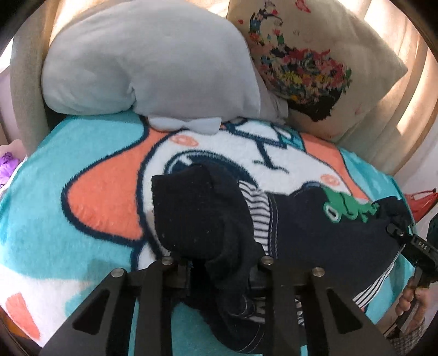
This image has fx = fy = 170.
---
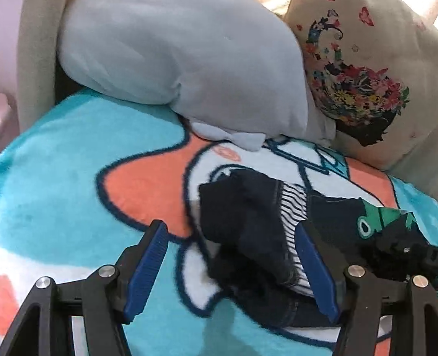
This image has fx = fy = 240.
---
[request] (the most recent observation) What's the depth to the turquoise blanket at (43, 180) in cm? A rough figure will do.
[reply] The range from the camera to the turquoise blanket at (43, 180) is 17 cm.
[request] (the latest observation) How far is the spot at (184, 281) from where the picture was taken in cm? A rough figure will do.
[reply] The picture puts the spot at (184, 281) at a depth of 16 cm.
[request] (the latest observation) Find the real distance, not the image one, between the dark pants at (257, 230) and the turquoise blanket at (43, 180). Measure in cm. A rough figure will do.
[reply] The segment joining the dark pants at (257, 230) and the turquoise blanket at (43, 180) has a length of 19 cm.
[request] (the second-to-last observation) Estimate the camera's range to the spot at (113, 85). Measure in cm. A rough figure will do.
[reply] The depth of the spot at (113, 85) is 16 cm.
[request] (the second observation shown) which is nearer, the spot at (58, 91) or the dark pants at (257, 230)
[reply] Weighing the spot at (58, 91) against the dark pants at (257, 230) for camera distance, the nearer is the dark pants at (257, 230).
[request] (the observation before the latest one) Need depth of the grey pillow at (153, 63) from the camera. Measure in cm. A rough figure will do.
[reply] From the lens, the grey pillow at (153, 63) is about 15 cm away.
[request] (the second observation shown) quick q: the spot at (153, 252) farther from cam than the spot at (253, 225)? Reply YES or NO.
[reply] NO
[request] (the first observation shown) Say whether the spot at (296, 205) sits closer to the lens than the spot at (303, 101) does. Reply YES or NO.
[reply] YES
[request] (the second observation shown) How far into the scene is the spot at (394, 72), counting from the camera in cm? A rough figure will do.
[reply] The z-distance from the camera to the spot at (394, 72) is 24 cm.
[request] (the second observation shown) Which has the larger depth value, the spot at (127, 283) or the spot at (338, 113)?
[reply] As for the spot at (127, 283) and the spot at (338, 113), the farther away is the spot at (338, 113).
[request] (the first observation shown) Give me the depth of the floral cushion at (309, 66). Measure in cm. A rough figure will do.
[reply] The distance from the camera to the floral cushion at (309, 66) is 18 cm.
